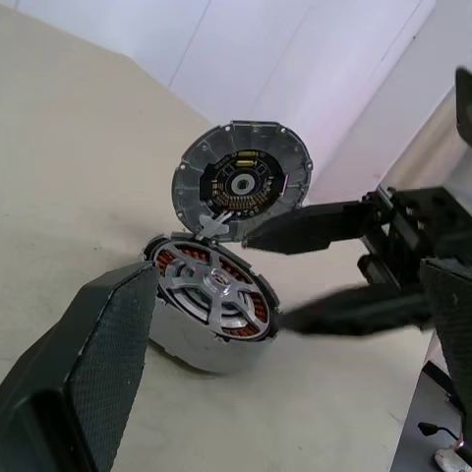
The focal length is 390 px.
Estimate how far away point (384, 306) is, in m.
0.17
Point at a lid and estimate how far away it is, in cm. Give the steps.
Location: (243, 174)
Opposite edges: (177, 215), (300, 139)
Apparent span = sqrt((300 - 177)^2 + (215 - 139)^2) = 145 px
Physical span ≈ 8.2 cm
Distance = focal length * physical span / apparent span = 390 * 8.2 / 145 = 22.1 cm
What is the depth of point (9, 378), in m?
0.06
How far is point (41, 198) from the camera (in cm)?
25.9
